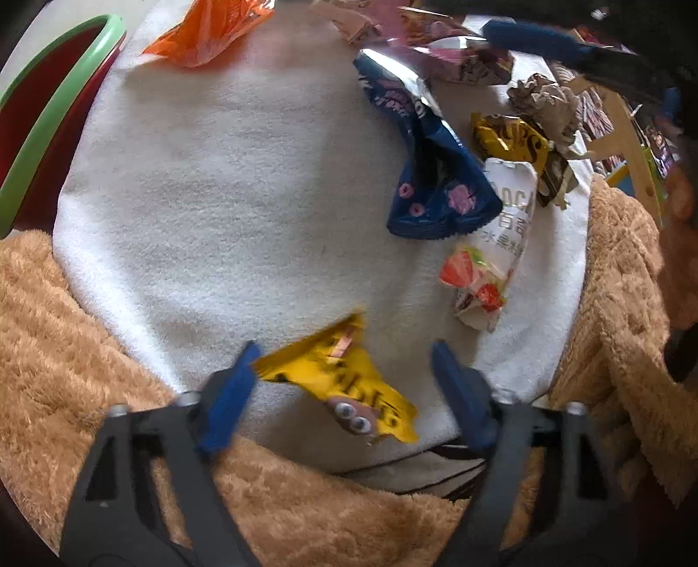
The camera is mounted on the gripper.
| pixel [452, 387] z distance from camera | 0.08 m |
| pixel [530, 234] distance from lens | 0.17 m |
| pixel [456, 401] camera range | 0.08 m |
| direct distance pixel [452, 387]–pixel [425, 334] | 0.06 m |
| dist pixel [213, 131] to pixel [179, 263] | 0.08 m |
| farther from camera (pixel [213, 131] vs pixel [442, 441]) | pixel [442, 441] |
